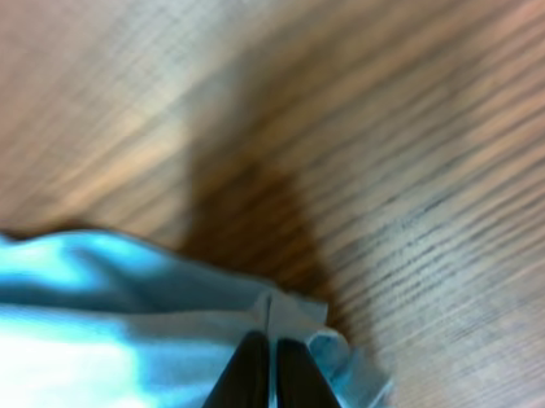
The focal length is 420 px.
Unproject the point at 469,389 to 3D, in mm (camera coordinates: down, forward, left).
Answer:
(70, 157, -74)

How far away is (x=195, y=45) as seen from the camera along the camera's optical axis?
0.113m

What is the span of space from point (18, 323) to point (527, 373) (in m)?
0.181

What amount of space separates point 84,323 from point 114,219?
0.121 ft

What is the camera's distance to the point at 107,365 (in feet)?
0.474

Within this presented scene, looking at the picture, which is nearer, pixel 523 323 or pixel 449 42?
pixel 449 42

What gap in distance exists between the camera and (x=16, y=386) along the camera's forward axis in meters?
0.152

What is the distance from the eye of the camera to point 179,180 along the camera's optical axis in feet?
0.420

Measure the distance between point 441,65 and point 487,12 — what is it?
0.65 inches

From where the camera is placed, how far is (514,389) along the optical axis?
157mm

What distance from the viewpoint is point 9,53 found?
115mm

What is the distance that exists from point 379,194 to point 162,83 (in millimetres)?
71

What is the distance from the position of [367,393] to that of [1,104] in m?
0.152

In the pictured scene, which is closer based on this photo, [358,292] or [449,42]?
[449,42]

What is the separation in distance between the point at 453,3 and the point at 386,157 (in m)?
0.044

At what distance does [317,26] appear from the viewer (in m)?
0.111

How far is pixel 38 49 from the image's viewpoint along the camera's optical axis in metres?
0.114

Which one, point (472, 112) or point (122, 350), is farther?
point (122, 350)

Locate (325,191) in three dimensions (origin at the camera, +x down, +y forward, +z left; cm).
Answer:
(-0.4, 12.8, -1.6)

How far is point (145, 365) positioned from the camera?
0.142 metres

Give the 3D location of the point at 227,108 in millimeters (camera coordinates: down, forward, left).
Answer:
(-27, 119, 13)
